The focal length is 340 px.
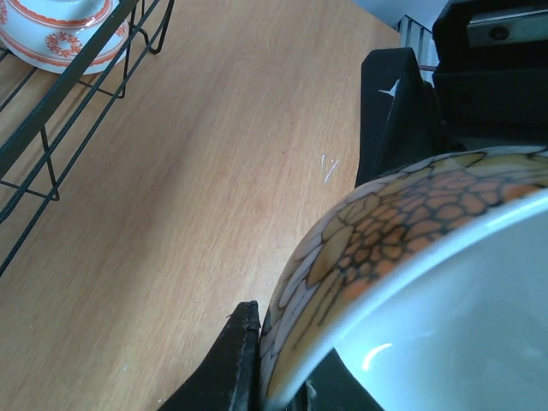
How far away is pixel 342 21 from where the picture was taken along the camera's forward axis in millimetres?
562

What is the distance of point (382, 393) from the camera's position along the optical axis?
10.2cm

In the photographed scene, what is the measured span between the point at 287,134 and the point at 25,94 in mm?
274

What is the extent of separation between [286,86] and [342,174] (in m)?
0.142

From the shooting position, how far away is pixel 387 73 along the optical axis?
4.85 inches

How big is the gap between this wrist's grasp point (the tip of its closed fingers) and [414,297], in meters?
0.043

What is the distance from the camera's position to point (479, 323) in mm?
102

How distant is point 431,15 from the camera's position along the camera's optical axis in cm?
64.5

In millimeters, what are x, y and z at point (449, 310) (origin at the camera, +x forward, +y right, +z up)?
(101, 54, -33)

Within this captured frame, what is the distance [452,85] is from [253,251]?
0.805 ft

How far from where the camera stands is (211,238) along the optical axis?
33.2cm

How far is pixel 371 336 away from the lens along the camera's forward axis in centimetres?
10.0

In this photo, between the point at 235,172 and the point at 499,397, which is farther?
the point at 235,172

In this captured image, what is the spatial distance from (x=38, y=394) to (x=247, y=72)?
388mm

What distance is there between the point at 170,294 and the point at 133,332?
0.137 feet

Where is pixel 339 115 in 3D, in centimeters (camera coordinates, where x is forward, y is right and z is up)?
(47.2, 9.6, 12.4)

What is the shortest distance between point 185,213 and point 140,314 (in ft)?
0.329

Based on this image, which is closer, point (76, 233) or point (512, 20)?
point (512, 20)

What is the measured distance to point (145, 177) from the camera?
329 millimetres

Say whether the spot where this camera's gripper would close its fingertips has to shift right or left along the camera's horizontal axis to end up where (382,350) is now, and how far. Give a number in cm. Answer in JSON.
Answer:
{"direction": "right", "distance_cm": 3.3}

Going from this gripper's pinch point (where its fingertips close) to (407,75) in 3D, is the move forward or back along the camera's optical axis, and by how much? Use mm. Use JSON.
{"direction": "forward", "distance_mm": 25}

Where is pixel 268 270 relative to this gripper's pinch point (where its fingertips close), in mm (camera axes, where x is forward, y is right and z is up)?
(247, -4, -35)

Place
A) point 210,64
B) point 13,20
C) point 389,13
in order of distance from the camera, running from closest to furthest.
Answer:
point 13,20 → point 210,64 → point 389,13

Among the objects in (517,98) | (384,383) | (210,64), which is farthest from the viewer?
(210,64)

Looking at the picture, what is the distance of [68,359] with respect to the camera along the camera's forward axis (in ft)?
0.827

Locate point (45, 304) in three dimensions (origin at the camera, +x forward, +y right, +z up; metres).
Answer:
(0.259, -0.176, -0.079)

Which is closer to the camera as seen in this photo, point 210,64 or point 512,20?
point 512,20
